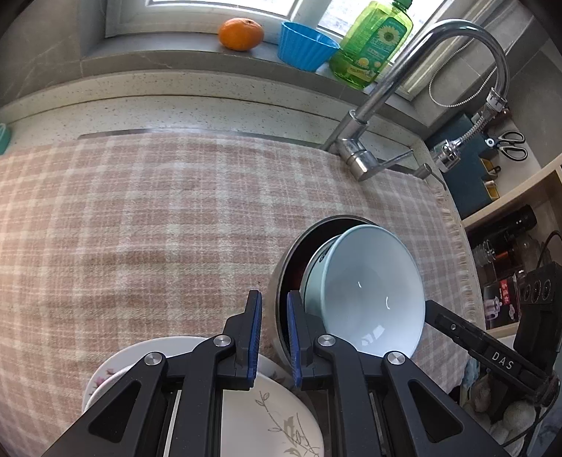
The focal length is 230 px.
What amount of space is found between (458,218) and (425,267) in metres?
0.235

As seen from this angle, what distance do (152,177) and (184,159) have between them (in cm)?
4.3

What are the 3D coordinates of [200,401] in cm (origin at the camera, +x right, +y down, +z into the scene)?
(-2.2, 4.7, 4.5)

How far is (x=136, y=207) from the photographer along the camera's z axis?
0.188 m

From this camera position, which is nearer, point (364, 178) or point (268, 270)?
point (268, 270)

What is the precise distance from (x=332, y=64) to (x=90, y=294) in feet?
1.754

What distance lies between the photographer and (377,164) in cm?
28.7

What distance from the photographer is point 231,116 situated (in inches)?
13.14

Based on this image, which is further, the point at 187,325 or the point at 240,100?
the point at 240,100

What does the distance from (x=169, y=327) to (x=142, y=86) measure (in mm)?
368

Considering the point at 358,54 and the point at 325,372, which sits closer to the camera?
the point at 325,372

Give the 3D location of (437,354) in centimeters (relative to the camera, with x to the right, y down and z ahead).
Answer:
(25.6, 20.0, 26.1)

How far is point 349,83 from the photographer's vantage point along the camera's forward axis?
14.98 inches

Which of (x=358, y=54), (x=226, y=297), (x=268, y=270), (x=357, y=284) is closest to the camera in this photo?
(x=357, y=284)

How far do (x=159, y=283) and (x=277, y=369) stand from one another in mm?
122

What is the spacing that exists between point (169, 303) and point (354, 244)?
15.6 centimetres

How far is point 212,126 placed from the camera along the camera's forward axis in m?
0.311

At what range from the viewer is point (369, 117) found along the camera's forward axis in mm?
268

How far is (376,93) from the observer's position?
23.3 cm

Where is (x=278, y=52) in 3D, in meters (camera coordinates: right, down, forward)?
(-0.002, -0.318, 0.318)

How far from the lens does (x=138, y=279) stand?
6.46 inches

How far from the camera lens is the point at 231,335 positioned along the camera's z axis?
0.081m

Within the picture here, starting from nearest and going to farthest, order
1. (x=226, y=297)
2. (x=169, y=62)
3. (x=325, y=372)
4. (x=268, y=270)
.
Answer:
(x=325, y=372) → (x=226, y=297) → (x=268, y=270) → (x=169, y=62)
